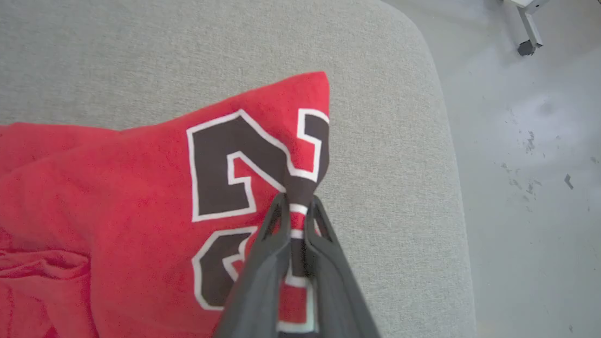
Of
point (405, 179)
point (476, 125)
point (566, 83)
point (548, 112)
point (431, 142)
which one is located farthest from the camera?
point (566, 83)

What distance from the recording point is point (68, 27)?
0.191 m

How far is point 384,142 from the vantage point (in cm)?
27.1

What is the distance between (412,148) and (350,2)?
0.633ft

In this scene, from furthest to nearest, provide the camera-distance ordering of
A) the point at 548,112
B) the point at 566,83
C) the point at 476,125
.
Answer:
the point at 566,83
the point at 548,112
the point at 476,125

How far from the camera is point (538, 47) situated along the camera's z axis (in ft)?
3.545

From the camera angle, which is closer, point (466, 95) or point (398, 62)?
point (398, 62)

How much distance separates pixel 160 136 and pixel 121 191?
32 mm

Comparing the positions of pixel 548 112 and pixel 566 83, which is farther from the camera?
pixel 566 83

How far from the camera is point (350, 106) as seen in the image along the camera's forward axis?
26.7cm

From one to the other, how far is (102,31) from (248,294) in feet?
0.791

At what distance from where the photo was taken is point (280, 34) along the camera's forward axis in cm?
26.4

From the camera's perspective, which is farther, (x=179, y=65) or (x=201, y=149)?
(x=179, y=65)

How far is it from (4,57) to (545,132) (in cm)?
133.0

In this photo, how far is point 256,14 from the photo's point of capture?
262 millimetres

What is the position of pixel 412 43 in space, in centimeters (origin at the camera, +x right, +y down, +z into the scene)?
(14.4, -16.1, 35.2)

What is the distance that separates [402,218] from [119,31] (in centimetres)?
28.9

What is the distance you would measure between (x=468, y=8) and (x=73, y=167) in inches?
56.87

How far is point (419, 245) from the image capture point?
0.253 m

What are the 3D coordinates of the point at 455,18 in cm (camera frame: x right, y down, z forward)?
(61.3, -59.6, 108.3)

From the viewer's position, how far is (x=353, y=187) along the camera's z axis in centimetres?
24.1

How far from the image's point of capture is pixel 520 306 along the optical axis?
579 mm

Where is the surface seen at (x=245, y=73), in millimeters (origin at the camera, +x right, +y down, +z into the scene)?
(-47, -83, 232)
